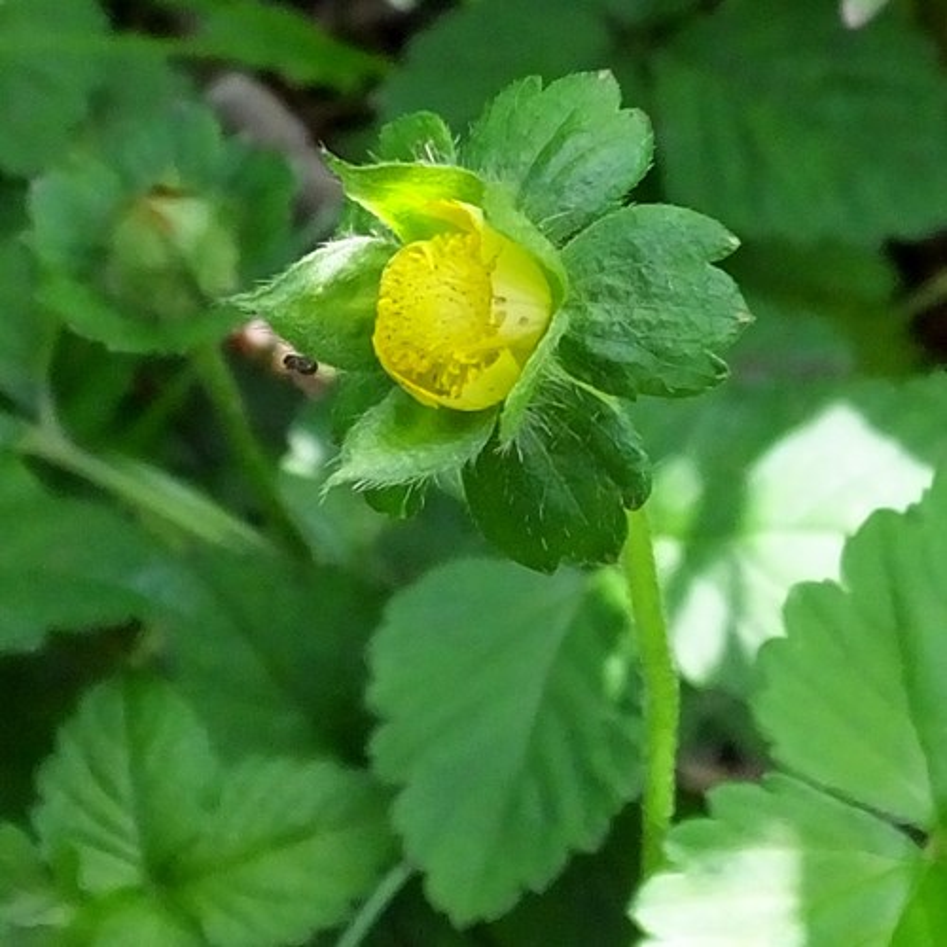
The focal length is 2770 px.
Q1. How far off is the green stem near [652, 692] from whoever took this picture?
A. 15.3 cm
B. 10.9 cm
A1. A

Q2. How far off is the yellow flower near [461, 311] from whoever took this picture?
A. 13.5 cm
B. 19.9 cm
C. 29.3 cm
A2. A

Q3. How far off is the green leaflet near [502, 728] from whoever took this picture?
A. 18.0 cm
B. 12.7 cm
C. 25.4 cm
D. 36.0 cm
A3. A

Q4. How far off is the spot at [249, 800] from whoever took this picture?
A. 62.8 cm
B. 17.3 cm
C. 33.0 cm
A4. B

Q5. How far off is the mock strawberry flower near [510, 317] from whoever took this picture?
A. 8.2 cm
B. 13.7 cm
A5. B

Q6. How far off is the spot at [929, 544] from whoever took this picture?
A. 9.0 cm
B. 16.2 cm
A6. B

